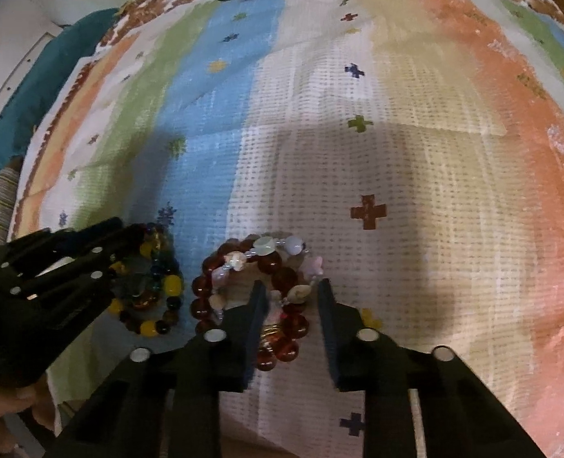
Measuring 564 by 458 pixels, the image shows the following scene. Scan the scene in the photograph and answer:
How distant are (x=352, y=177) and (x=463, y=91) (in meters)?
0.124

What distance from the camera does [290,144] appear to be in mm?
154

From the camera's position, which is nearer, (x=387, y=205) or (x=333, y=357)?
(x=333, y=357)

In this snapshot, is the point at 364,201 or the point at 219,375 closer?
the point at 219,375

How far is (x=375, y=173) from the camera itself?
132 mm

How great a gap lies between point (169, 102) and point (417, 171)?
0.233 meters

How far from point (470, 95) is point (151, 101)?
30.7 cm

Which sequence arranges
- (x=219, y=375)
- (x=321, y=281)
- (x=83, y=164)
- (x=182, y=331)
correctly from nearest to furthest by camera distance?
1. (x=219, y=375)
2. (x=321, y=281)
3. (x=182, y=331)
4. (x=83, y=164)

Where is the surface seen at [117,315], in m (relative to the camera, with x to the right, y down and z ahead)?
(-0.127, 0.066, 0.155)

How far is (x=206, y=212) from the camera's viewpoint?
0.518ft

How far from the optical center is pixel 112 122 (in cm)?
24.3

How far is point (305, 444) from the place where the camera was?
0.100m

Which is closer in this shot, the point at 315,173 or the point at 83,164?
the point at 315,173

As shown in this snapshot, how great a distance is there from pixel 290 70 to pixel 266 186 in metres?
0.106

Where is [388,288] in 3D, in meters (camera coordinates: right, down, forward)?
(0.052, 0.030, 0.114)

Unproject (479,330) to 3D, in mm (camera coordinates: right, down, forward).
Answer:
(102, 54, 93)

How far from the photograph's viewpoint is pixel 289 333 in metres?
0.118

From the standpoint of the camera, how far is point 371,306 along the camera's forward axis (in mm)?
114

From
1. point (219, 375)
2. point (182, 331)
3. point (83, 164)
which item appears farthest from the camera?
point (83, 164)

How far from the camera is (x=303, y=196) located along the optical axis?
14.1cm

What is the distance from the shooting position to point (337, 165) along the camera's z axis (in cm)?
14.0

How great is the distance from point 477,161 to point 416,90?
6.8cm

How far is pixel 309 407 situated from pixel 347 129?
0.163 meters
